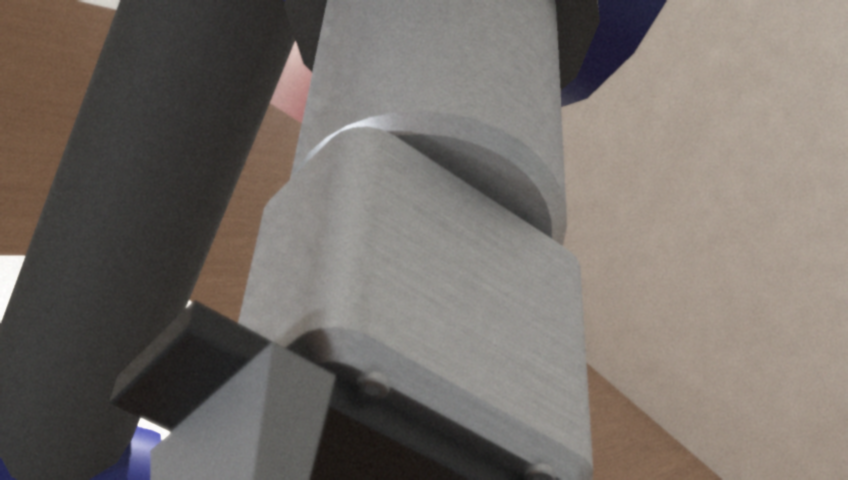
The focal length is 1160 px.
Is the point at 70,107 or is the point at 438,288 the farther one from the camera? the point at 70,107
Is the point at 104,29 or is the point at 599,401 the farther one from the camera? the point at 104,29
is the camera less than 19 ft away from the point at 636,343 yes
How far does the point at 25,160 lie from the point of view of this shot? 11.6 ft
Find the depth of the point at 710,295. 12.4 ft
